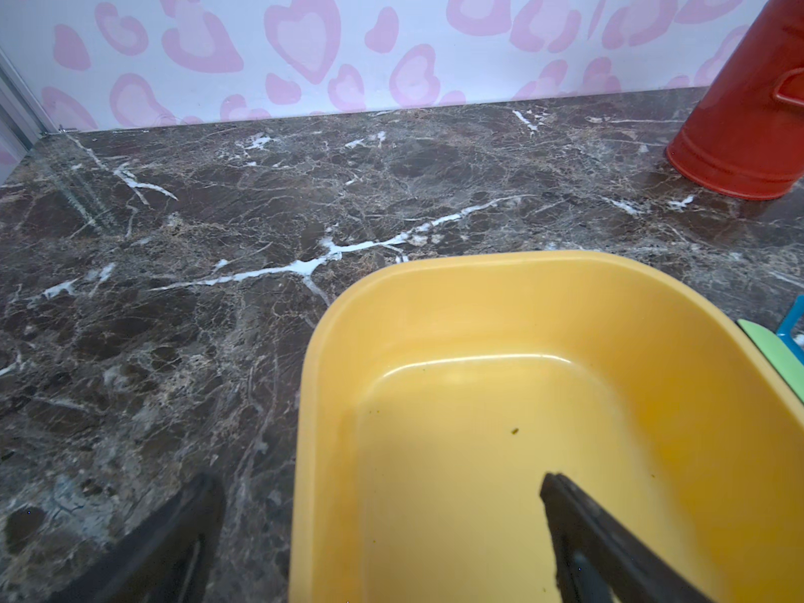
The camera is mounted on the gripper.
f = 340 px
To center the red cup seen at (770, 93) on the tool axis, the gripper moves 0.26 m right and 0.10 m up.
Counting only the direction the gripper points, the red cup seen at (770, 93) is ahead of the jaw tips by 0.20 m.
